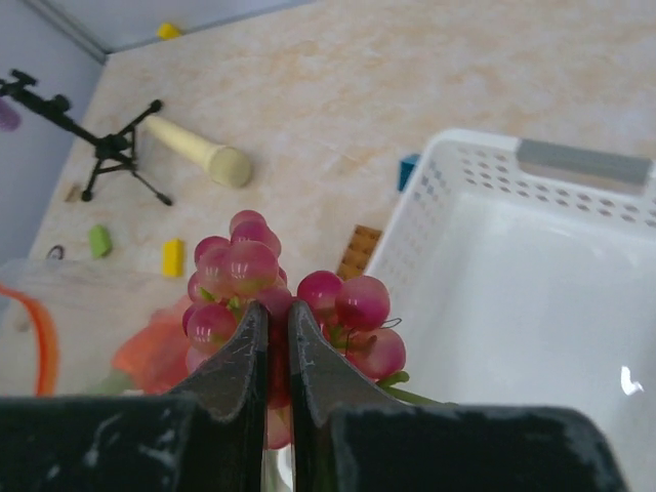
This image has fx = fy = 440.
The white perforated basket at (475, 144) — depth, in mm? Estimated at 346 millimetres.
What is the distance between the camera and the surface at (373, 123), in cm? The depth is 49.7 centimetres.
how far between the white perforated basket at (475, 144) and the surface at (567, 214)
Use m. Roughly 0.102 metres.
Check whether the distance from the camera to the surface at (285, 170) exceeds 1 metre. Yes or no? no
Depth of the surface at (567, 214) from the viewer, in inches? 14.7 inches from the camera.
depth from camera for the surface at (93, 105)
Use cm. The depth is 78.1 centimetres.
